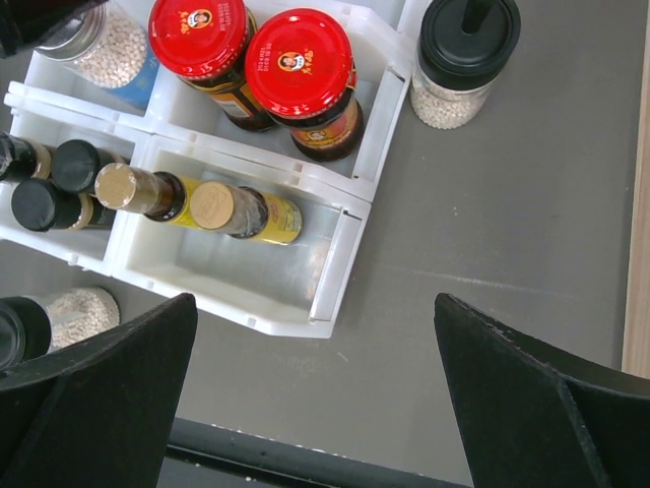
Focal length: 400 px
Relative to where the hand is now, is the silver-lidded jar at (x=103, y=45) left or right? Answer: From what I can see, left.
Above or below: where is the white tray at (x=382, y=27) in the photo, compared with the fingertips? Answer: The white tray at (x=382, y=27) appears above the fingertips in the photo.
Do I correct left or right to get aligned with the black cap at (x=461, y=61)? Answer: I'm going with right.
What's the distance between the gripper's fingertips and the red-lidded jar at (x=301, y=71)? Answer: The gap is 15.2 centimetres.
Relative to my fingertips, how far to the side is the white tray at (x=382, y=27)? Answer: 4.8 centimetres right or so.
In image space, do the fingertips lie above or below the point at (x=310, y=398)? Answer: In the photo, the fingertips are above the point at (x=310, y=398).
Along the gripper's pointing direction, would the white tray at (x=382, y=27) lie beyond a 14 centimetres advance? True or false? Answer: True
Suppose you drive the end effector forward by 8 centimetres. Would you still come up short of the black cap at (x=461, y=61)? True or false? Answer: True
